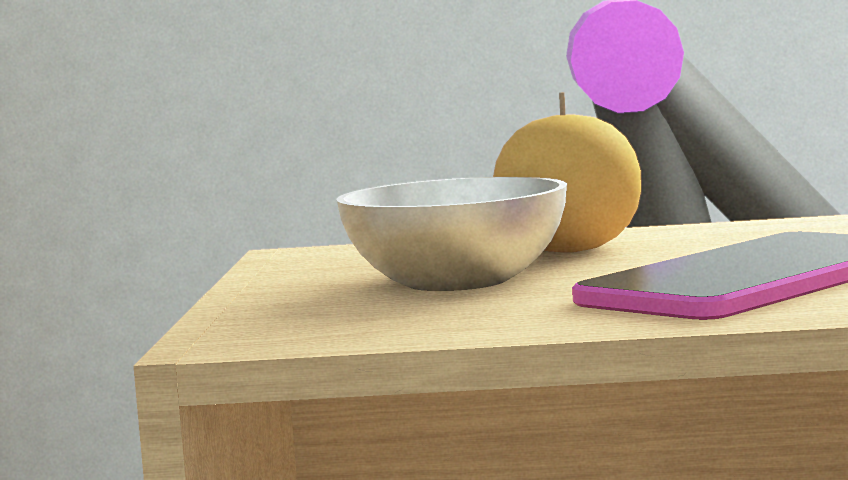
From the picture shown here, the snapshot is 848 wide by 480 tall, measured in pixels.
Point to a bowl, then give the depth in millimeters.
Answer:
(454, 230), 689 millimeters

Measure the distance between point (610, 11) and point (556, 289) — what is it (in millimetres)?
590

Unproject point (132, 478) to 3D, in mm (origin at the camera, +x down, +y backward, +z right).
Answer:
(564, -4232, -689)

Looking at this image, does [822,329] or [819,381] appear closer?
[822,329]

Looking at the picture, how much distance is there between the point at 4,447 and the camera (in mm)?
4421

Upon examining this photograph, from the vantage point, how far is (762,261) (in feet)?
2.255

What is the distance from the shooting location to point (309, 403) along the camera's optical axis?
0.878m

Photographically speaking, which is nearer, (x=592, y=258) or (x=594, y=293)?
(x=594, y=293)

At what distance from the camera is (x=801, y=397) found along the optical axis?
34.03 inches

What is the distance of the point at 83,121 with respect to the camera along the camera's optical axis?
4.137 metres

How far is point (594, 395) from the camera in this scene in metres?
0.870

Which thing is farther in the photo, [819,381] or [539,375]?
[819,381]

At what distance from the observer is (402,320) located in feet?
2.168

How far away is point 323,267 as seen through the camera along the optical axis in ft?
2.631

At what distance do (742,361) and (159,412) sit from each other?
19.8 cm

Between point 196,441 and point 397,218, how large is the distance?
12.1 centimetres

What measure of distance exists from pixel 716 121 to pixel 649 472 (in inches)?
18.48

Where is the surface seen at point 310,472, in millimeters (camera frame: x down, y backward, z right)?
(115, -883, -56)
